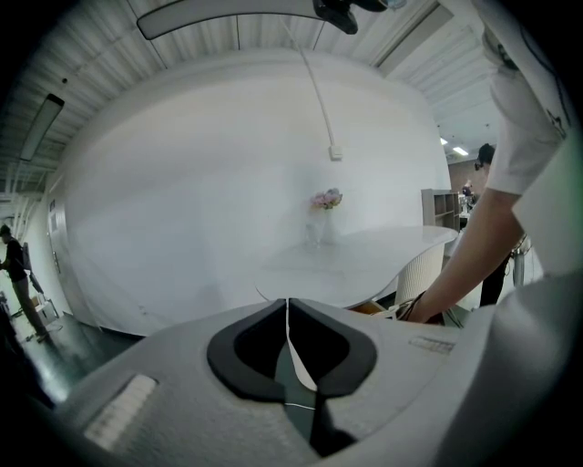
Could you tell me how far apart the surface at 311,136 and the surface at 330,215 really are?
(A) 33.4 centimetres
(B) 56.9 centimetres
(B) 56.9 centimetres
Could you tell me how far apart the surface at 166,231 and the surface at 210,171 really are?
(A) 49.0 centimetres
(B) 106.6 centimetres
(A) 49.0 centimetres
Could you tell me how far apart the surface at 311,215 and the surface at 187,171 really are?
(A) 86.2 centimetres
(B) 439.8 centimetres
(C) 148.5 centimetres
(D) 255.5 centimetres
(A) 86.2 centimetres
Please determine whether the surface at 187,171 is closer to the camera than the surface at 311,136.
(A) Yes
(B) No
(A) Yes
Does the gap between the lens and the surface at 210,171 exceed 50 centimetres?
(A) Yes
(B) No
(A) Yes
In this picture, how far from the camera is the surface at 166,231?
(A) 72.5 centimetres
(B) 196.8 centimetres
(C) 119.5 centimetres
(A) 72.5 centimetres
